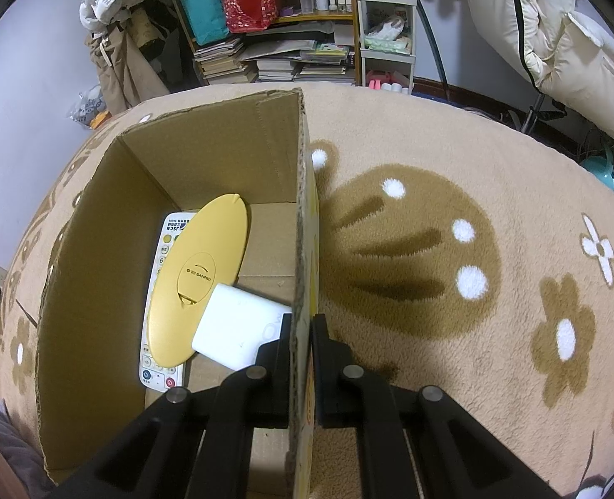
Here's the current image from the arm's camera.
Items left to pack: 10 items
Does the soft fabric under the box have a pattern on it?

Yes, the fabric has a pattern on it.

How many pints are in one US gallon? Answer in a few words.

Eight pints

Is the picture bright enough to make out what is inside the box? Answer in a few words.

Yes, bright enough

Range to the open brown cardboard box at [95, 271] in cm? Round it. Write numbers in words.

thirteen centimetres

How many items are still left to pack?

There are 10 items left to pack.

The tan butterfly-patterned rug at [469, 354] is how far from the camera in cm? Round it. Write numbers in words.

fifteen centimetres

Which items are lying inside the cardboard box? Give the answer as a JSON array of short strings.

["white remote control", "yellow oval object", "white rounded block"]

